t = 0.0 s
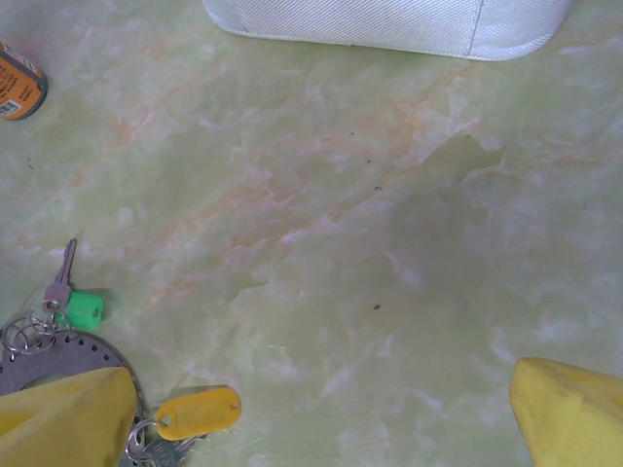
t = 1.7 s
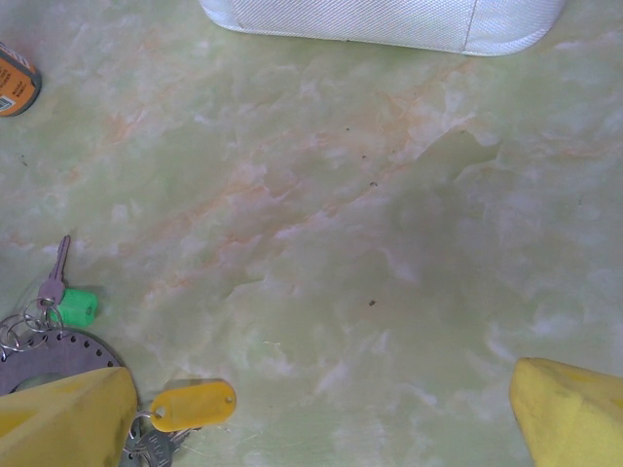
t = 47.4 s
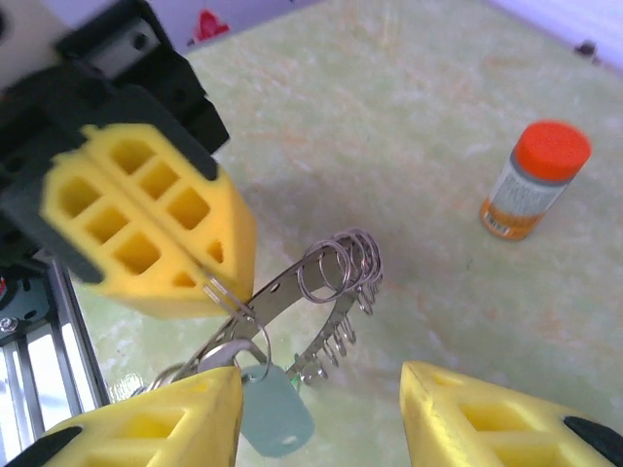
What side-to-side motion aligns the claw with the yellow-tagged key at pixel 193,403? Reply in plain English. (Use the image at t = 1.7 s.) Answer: Maybe 7.2cm left.
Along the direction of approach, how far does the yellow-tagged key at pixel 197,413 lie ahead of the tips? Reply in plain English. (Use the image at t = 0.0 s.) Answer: The yellow-tagged key at pixel 197,413 is 8.6cm ahead.
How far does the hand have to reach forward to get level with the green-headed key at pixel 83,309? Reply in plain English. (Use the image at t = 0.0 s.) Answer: Around 13.4cm forward.
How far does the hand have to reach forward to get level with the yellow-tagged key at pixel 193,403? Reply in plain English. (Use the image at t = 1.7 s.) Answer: 8.8cm in the pointing direction.
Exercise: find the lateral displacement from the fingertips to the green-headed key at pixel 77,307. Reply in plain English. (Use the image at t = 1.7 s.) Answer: 15.7cm left.
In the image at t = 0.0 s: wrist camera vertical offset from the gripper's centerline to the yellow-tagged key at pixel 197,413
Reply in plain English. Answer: 11.4cm down in the tool frame.
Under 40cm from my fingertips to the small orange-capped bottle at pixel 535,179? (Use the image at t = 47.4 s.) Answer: yep
